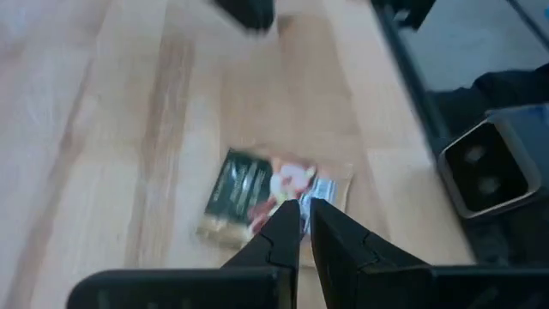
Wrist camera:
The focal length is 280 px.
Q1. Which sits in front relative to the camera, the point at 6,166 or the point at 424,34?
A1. point at 6,166

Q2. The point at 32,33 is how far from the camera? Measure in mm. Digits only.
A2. 204

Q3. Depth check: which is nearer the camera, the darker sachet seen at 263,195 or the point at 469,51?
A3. darker sachet seen at 263,195

